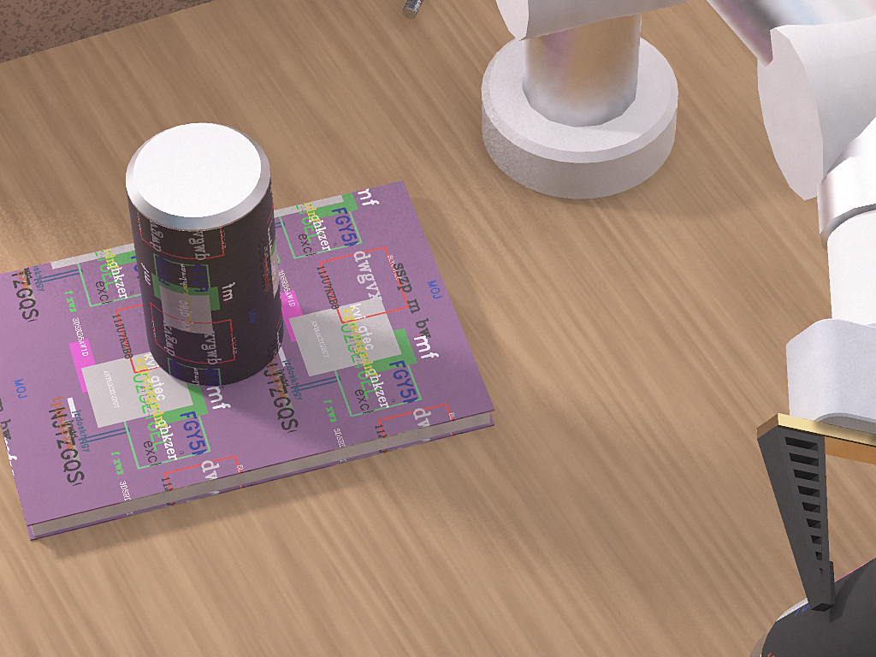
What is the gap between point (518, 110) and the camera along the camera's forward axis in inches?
57.59

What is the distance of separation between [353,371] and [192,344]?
84 mm

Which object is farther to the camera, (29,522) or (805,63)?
(29,522)

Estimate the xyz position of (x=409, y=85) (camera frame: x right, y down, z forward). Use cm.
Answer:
(-1.5, -12.9, 152.4)

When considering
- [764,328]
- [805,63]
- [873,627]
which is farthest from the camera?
[764,328]

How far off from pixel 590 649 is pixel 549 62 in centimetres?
30.6

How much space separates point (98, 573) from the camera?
4.354ft

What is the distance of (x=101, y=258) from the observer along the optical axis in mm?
1432

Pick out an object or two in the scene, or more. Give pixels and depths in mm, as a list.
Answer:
- can (206, 253): 1299 mm

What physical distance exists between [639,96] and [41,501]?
37.4 centimetres

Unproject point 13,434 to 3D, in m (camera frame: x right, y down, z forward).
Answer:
(-0.202, 0.050, 1.363)

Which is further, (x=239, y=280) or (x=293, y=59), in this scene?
(x=293, y=59)

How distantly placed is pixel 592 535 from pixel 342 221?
22.0 centimetres

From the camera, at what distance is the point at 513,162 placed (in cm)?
146.4

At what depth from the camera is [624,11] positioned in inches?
54.70

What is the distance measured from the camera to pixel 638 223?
146.0 centimetres

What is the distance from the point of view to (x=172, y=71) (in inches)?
60.33

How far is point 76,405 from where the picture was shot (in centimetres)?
137.4
